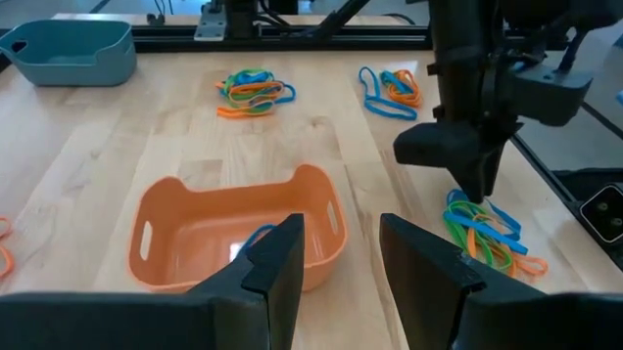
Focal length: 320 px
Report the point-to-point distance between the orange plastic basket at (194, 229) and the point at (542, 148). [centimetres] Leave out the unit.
193.6
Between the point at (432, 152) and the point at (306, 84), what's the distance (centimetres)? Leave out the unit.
29.5
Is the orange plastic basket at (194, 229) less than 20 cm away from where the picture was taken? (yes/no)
no
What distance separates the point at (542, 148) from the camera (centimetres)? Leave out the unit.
167.4
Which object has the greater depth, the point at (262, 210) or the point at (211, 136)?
point at (211, 136)
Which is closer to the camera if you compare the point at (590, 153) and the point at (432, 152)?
point at (432, 152)
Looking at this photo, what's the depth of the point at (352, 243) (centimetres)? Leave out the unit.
29.6
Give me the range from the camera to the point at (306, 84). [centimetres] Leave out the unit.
49.5
